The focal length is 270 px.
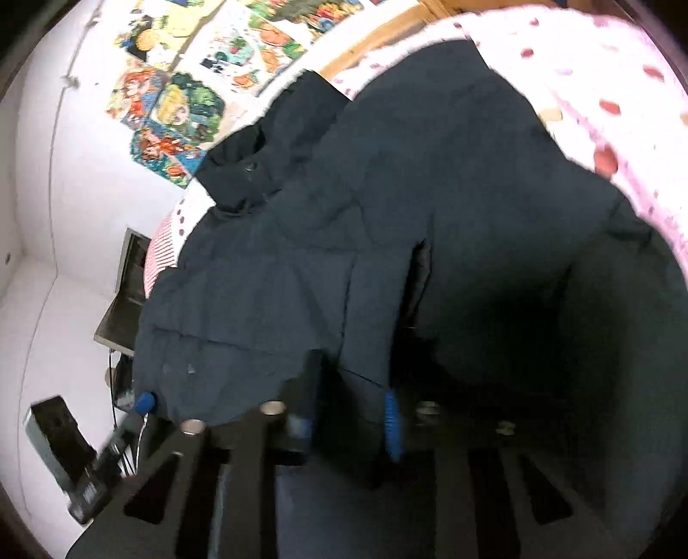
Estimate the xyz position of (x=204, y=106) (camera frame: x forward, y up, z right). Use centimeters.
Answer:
(68.4, 66.2, -51.0)

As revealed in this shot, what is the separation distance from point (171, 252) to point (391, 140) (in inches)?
17.08

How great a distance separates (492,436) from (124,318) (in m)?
2.180

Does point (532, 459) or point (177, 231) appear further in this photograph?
point (177, 231)

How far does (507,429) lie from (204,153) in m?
1.157

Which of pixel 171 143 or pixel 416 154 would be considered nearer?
pixel 416 154

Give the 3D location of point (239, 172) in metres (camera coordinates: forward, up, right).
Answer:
(0.255, 0.129, -0.117)

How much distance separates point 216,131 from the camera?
2.562ft

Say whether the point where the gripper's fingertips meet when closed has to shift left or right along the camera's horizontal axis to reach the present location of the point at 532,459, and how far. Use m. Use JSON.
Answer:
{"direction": "right", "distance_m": 0.054}

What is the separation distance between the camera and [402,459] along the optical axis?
0.220 feet

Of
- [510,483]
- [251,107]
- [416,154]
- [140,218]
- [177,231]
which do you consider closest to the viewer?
[510,483]

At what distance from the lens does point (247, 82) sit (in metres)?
0.647

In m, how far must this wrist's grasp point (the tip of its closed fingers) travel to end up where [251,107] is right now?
0.970

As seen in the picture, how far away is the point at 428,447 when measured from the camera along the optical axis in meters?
0.065

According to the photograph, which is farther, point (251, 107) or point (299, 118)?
point (251, 107)

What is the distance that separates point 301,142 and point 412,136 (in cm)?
12.9

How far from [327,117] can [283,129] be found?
0.158 ft

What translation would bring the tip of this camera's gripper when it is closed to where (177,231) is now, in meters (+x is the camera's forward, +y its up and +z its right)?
(0.282, 0.145, -0.312)

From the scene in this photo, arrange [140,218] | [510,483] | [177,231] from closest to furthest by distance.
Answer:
1. [510,483]
2. [177,231]
3. [140,218]

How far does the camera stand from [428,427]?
74 millimetres

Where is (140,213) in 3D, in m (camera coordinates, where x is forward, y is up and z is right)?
(1.012, 0.389, -1.051)

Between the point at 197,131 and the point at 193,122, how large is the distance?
0.045 meters

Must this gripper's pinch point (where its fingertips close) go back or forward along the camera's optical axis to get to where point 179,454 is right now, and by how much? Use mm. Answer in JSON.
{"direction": "back", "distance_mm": 74}

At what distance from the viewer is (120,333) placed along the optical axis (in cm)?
128.2

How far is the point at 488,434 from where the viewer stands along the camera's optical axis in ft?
0.218

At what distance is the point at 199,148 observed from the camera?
821 mm

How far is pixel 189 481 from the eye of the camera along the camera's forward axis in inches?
1.78
